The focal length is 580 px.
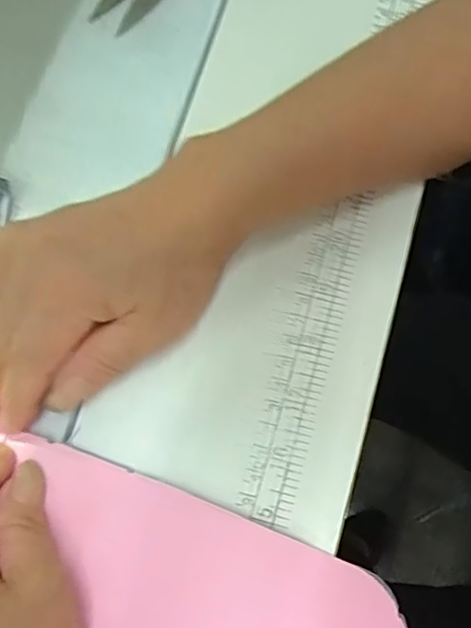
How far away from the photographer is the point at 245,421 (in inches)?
9.61

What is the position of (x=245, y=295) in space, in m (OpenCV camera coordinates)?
(0.005, -0.007, 0.264)

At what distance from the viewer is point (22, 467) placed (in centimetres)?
23.7

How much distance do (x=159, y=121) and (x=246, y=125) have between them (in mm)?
72

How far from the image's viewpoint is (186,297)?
23.6 cm

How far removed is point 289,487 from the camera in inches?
9.08

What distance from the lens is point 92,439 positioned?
0.816 ft

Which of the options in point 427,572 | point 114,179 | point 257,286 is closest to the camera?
point 257,286

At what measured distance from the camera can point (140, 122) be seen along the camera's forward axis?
1.027 feet

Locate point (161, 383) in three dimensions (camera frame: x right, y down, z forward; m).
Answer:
(-0.031, 0.031, 0.254)

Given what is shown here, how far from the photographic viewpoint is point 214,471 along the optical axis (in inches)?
9.33

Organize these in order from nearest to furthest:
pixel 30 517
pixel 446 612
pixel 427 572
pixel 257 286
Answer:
pixel 30 517 < pixel 257 286 < pixel 446 612 < pixel 427 572

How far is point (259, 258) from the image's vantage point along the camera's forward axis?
0.884ft

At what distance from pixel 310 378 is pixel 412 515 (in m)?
0.748

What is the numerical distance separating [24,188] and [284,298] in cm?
13.8

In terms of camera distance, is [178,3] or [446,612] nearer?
[178,3]

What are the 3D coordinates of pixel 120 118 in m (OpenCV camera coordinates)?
(-0.056, -0.096, 0.315)

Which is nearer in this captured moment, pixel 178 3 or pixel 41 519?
pixel 41 519

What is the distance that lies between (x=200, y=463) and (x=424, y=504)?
2.485 feet

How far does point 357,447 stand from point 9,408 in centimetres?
14.3

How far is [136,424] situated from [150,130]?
150 mm

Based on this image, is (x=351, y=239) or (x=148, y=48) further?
(x=148, y=48)

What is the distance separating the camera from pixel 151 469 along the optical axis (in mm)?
240
